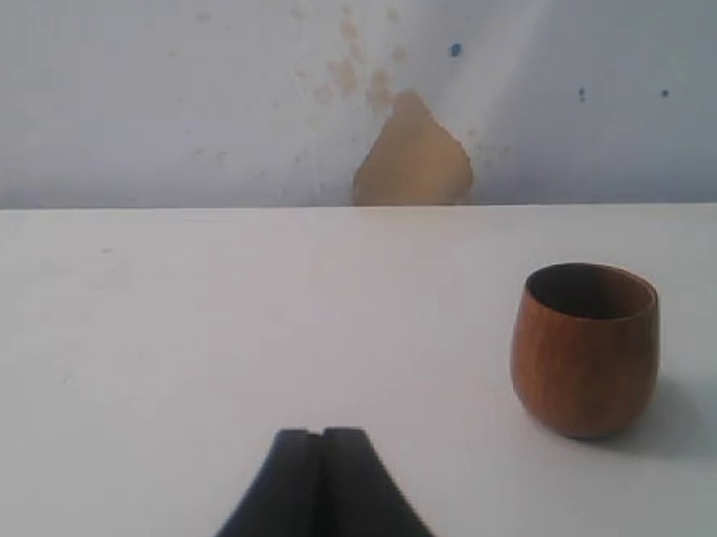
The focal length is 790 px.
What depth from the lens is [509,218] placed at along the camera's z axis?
66.6cm

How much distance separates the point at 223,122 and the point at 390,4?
17.6 cm

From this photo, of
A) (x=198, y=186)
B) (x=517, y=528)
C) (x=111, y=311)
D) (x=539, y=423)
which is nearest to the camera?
(x=517, y=528)

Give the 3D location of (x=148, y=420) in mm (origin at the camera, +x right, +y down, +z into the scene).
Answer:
(-119, 86, 442)

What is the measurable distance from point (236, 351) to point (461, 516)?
7.29 inches

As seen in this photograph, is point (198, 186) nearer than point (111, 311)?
No

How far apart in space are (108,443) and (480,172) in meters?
0.410

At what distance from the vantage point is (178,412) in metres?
0.446

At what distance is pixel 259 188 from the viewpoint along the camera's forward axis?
724 millimetres

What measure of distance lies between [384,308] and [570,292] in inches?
5.62

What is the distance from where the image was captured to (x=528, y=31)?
2.073ft

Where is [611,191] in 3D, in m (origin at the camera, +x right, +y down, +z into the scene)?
(0.225, -0.069, 0.723)

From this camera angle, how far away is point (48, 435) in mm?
432

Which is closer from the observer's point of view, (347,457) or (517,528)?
(347,457)

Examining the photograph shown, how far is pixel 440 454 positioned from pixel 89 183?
1.526 feet

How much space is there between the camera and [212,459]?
0.414 metres

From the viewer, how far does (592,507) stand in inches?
15.19

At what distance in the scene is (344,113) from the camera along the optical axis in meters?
0.676

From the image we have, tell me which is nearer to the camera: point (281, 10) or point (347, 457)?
point (347, 457)

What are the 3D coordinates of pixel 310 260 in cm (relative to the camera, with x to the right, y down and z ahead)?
(-3.7, -0.6, 61.0)

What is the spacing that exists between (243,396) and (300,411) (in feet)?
0.124

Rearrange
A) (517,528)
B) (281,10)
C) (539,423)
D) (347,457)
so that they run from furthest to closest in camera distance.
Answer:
(281,10) → (539,423) → (517,528) → (347,457)

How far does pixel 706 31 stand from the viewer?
63.6 cm
